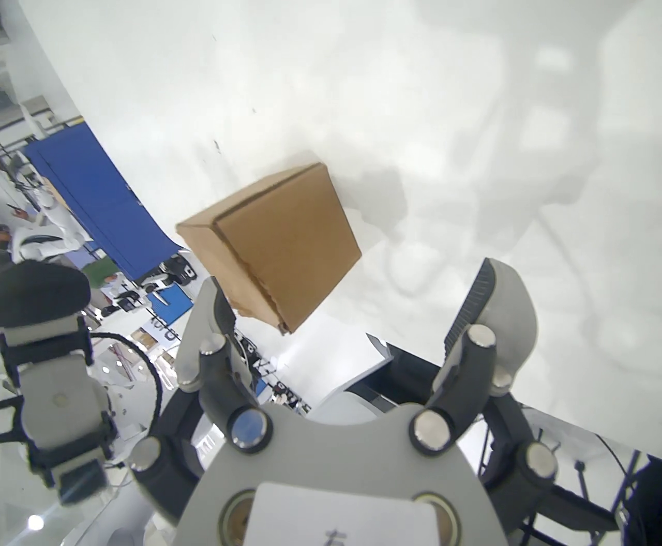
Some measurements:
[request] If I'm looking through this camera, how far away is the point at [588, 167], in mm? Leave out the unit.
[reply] 87
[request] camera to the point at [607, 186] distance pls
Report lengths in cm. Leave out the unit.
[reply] 8.7
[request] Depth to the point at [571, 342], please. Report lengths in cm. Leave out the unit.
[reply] 13.5
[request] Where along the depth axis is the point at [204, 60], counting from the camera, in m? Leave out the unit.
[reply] 0.165
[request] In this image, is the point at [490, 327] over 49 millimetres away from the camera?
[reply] yes
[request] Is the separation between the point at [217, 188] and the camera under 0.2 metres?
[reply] no
